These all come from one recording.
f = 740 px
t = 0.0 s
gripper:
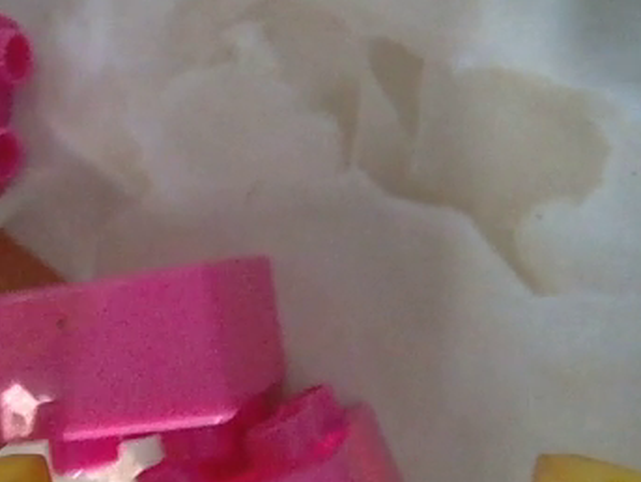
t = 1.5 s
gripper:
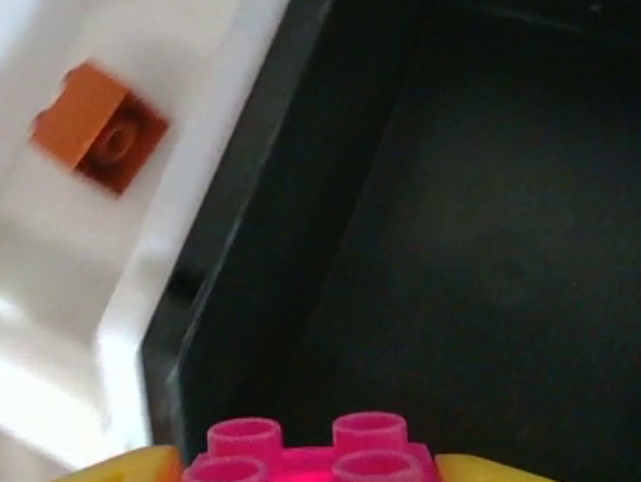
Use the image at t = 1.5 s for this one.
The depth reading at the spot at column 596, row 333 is 199 mm.
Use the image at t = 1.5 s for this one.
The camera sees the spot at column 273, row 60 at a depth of 153 mm.
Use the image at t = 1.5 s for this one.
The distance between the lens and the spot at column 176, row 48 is 249 mm.
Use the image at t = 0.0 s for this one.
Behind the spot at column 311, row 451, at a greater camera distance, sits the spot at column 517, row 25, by 22 mm.
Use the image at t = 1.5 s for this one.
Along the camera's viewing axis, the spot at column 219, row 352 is 164 mm out.
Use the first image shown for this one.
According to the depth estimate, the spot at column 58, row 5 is 125 mm from the camera.
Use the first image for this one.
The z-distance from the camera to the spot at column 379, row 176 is 115 mm.
